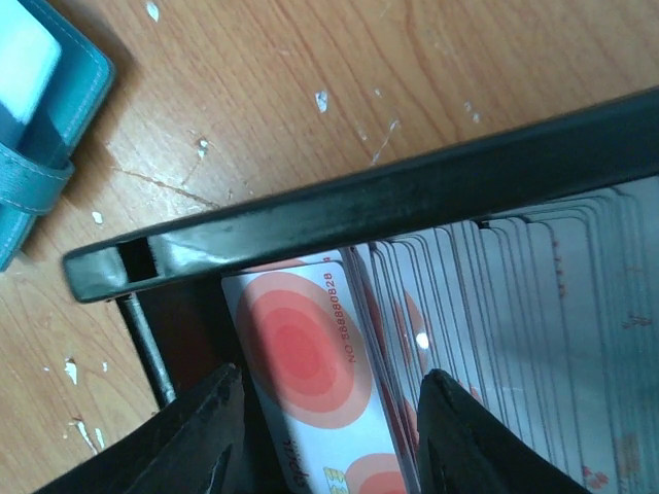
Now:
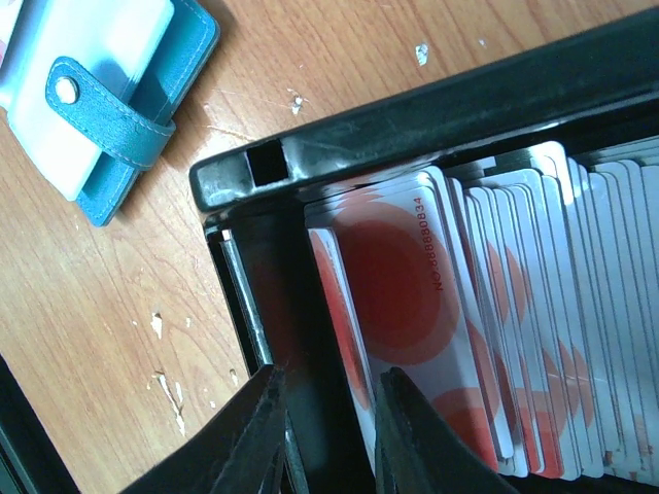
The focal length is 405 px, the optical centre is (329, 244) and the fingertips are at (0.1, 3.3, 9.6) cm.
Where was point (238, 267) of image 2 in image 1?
[144, 326]
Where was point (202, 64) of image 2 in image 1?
[98, 105]
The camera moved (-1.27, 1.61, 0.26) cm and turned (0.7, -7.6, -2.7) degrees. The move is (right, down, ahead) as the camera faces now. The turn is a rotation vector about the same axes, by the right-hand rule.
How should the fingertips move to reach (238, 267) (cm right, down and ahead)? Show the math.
Same point in image 1: (144, 326)
Lens distortion: small
Corrected for the turn = (144, 326) rotated by (-0.7, 7.6, 2.7) degrees = (202, 320)
Parallax in y = 320 - 267 = 53 px
Pixels from centre = 320 - 244 = 76 px
Depth = (focal length × move down - pixels from centre × move ahead) / parallax = (405 × 1.61 - 76 × 0.26) / 53 = (652.05 - 19.76) / 53 = 632.29 / 53 = 11.9 cm
Right of the camera = (x - centre x) × depth / focal length = (238 - 329) × 11.9 / 405 = -2.7 cm
Down from the camera = (y - centre y) × depth / focal length = (267 - 244) × 11.9 / 405 = 0.7 cm
Offset = (right, down, depth) - fingertips = (-2.7, 0.7, 11.9) - (0.1, 3.3, 9.6) = (-2.8, -2.6, 2.3) cm
Would the fingertips close on that exact spot? no
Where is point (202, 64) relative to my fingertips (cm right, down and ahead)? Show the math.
Same point in image 1: (98, 105)
Lens distortion: small
Corrected for the turn = (98, 105) rotated by (-0.7, 7.6, 2.7) degrees = (171, 110)
Parallax in y = 110 - 64 = 46 px
Pixels from centre = 110 - 244 = -134 px
Depth = (focal length × move down - pixels from centre × move ahead) / parallax = (405 × 1.61 - (-134) × 0.26) / 46 = (652.05 - (-34.84)) / 46 = 686.89 / 46 = 14.9 cm
Right of the camera = (x - centre x) × depth / focal length = (202 - 329) × 14.9 / 405 = -4.7 cm
Down from the camera = (y - centre y) × depth / focal length = (64 - 244) × 14.9 / 405 = -6.6 cm
Offset = (right, down, depth) - fingertips = (-4.7, -6.6, 14.9) - (0.1, 3.3, 9.6) = (-4.8, -9.9, 5.3) cm
Would the fingertips close on that exact spot? no
